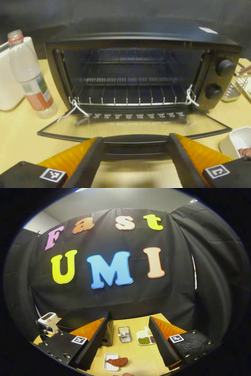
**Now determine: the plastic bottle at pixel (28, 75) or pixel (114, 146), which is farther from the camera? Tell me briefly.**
The plastic bottle at pixel (28, 75) sits farther back.

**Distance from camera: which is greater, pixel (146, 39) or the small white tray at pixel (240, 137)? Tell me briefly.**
Probably the small white tray at pixel (240, 137).

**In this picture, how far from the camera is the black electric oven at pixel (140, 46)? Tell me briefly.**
The camera is 0.187 m from the black electric oven at pixel (140, 46).

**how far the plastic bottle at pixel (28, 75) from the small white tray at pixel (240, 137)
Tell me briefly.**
I get 0.452 m.

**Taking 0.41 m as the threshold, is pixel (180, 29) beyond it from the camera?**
Nope

